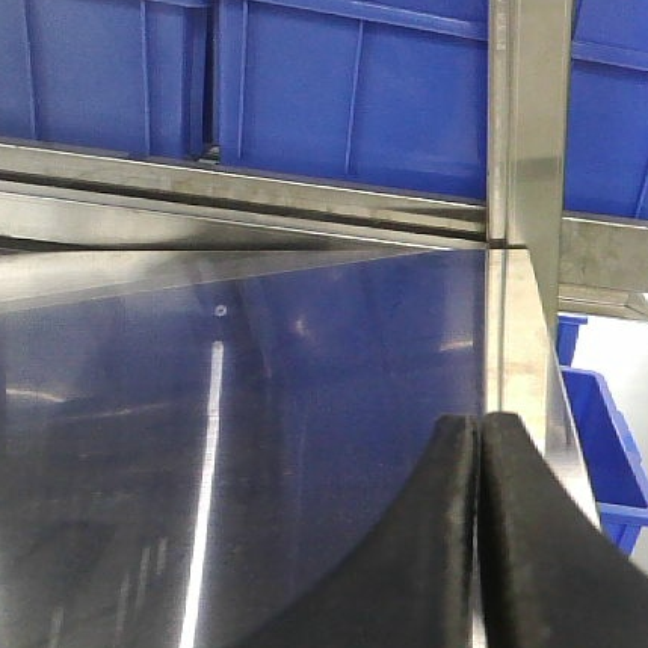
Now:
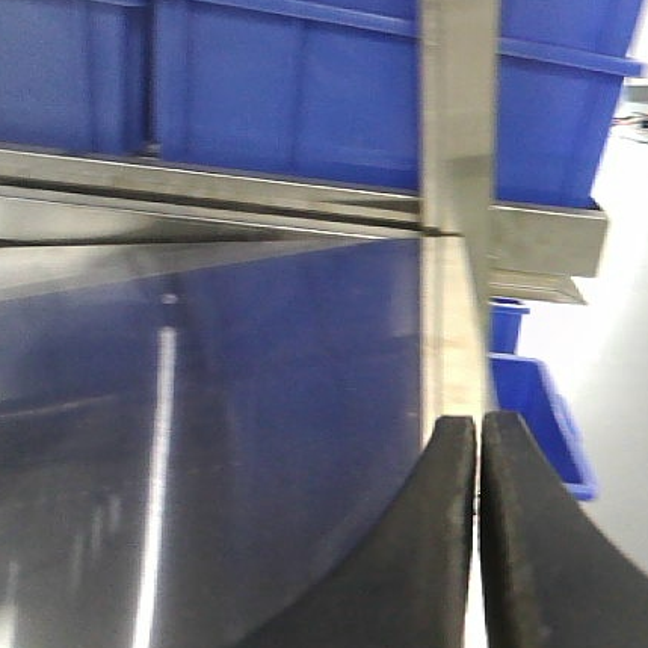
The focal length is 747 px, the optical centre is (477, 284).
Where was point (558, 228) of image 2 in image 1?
[627, 240]
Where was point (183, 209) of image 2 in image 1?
[243, 215]
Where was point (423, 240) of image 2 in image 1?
[488, 252]
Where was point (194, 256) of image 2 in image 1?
[253, 265]
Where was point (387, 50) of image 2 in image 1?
[453, 53]
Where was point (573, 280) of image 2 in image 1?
[645, 296]
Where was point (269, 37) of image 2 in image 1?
[332, 39]
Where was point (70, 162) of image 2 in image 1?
[130, 166]
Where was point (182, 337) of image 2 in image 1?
[242, 353]
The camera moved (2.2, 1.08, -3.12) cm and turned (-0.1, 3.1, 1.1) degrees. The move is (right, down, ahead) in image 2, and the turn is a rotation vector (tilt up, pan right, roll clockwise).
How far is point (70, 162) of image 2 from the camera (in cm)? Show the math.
In image 1: (130, 166)
Lens distortion: small
Corrected for the turn = (130, 166) rotated by (0.1, -3.1, -1.1) degrees = (77, 169)
Shift in x = 77 − 70 = 7 px, too small to triangulate
Depth ≈ 68.3 cm
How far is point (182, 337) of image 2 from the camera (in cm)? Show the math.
In image 1: (242, 353)
Lens distortion: small
Corrected for the turn = (242, 353) rotated by (0.1, -3.1, -1.1) degrees = (198, 358)
Shift in y = 358 − 337 = 21 px
Pixels from centre = 358 − 284 = 74 px
Depth = (focal length × move down − pixels from centre × move ahead) / shift = (747 × 1.08 − 74 × (-3.12)) / 21 = (806.76 − (-230.88)) / 21 = 1037.64 / 21 = 49.4 cm
